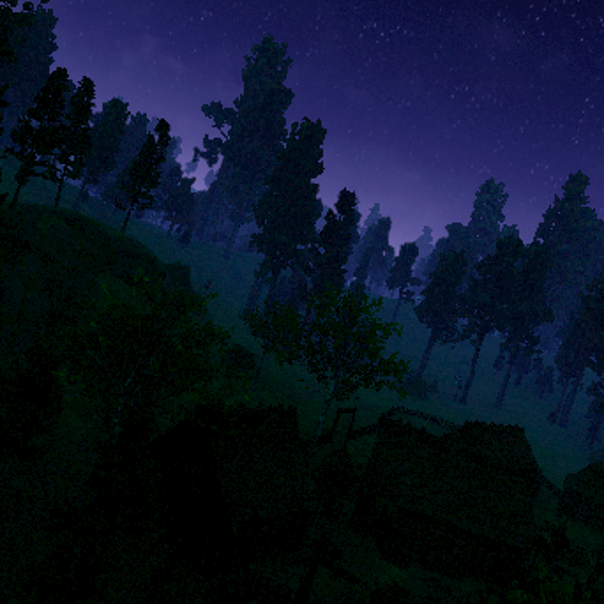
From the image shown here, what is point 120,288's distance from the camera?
229 feet

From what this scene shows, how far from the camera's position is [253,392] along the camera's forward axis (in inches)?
2737

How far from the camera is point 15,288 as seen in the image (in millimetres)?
53832

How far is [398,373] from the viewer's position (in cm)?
4922

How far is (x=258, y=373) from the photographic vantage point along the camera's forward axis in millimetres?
75111

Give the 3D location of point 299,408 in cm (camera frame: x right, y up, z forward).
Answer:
(-19, -1302, 7019)

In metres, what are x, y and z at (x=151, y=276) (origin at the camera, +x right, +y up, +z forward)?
(-19.23, 3.32, 73.18)

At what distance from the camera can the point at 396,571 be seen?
3902 centimetres

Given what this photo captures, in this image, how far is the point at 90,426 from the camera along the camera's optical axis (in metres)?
47.0

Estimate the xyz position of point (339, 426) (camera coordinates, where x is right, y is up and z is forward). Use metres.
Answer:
(4.74, -15.07, 69.64)

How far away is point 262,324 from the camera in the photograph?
74478 millimetres

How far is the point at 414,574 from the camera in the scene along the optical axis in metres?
39.5
